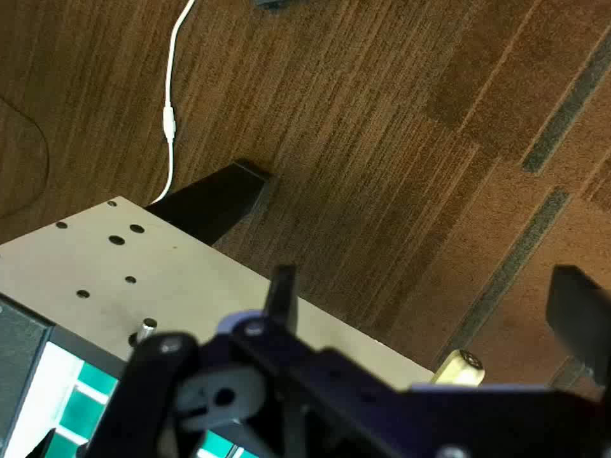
the spot at pixel 438,132 depth beyond the spot at pixel 97,380: 55.7 cm
proximity winner the spot at pixel 354,434 vs the spot at pixel 230,179: the spot at pixel 354,434
the spot at pixel 289,373 z-depth: 9.2 cm
viewer distance to the spot at pixel 143,20: 125.0 cm
distance camera to the spot at pixel 297,69: 120.1 cm
Euclidean the spot at pixel 230,179–the spot at pixel 97,380: 61.2 cm
Euclidean the spot at pixel 297,69–the spot at pixel 354,434: 120.8 cm
